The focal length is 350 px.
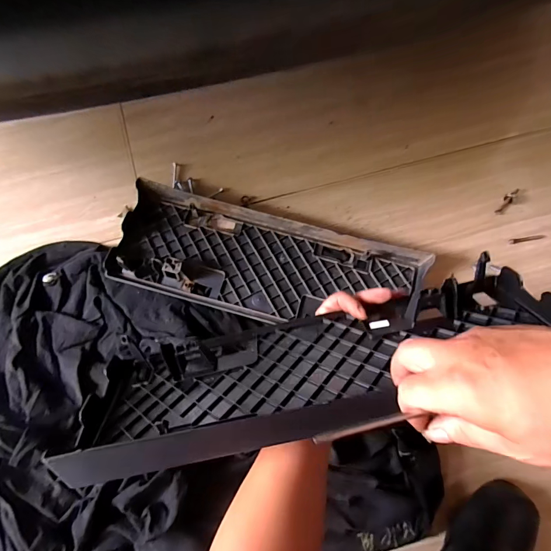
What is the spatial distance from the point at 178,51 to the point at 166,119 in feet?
1.34

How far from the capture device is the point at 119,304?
0.51m

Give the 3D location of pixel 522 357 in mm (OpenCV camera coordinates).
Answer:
(131, 43, 183)

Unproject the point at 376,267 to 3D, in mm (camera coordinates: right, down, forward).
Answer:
(157, -13, 536)

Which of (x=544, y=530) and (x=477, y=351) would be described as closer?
(x=477, y=351)

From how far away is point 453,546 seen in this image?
17.53 inches

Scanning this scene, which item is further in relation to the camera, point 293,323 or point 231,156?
point 231,156

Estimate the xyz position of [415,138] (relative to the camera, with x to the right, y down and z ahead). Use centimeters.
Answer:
(23.8, -23.3, 58.8)

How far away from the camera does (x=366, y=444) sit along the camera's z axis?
48.4 cm

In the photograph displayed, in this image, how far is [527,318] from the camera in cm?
34.1

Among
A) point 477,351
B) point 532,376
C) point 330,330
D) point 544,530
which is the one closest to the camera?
point 532,376

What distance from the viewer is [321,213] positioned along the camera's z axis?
22.38 inches

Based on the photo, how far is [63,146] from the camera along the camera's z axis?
1.879 ft

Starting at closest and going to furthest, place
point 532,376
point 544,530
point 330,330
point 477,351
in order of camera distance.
point 532,376 → point 477,351 → point 330,330 → point 544,530

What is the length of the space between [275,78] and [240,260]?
34.4cm

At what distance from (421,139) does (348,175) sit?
5.63 inches

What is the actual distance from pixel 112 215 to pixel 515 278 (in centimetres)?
56.7

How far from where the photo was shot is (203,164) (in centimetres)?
57.8

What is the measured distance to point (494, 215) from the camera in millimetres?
566

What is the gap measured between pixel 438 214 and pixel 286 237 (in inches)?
10.06

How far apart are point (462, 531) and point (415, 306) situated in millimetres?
328

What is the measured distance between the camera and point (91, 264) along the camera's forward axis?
0.53 meters

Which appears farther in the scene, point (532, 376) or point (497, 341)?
point (497, 341)
